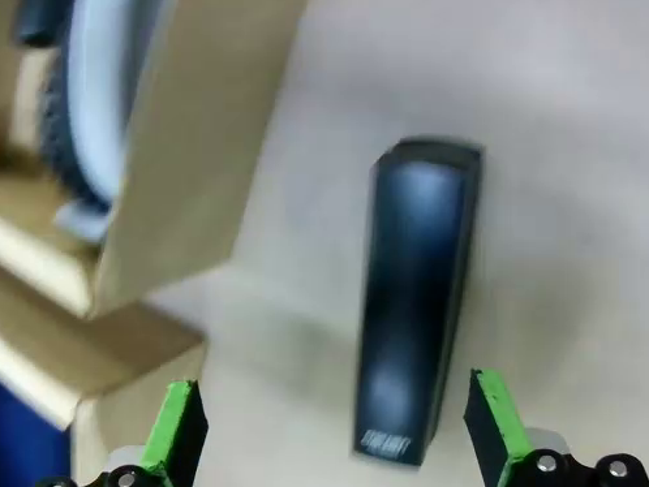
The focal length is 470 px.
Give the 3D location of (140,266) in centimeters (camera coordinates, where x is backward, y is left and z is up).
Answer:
(-15.2, 6.2, -0.7)

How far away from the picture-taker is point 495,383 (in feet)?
0.400

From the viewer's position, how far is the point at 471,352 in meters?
0.182

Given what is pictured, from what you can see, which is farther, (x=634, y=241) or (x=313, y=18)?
(x=313, y=18)

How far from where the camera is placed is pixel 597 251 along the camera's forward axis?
161 mm

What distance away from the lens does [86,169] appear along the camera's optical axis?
0.139 metres

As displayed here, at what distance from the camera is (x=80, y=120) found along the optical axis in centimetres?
13.1

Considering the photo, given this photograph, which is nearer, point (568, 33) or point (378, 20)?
point (568, 33)

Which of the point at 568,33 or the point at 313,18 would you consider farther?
the point at 313,18

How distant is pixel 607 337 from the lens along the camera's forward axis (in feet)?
0.533

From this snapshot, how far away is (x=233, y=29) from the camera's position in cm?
14.9

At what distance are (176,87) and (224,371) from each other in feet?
0.466

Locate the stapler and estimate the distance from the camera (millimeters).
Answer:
(416,296), 138 millimeters

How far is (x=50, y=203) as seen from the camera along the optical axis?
190mm

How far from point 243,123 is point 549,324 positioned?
0.143 m

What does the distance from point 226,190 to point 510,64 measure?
123 millimetres

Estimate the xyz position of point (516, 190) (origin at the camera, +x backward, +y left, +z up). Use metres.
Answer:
(-0.170, -0.073, 0.020)

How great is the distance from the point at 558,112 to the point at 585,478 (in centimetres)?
12.9
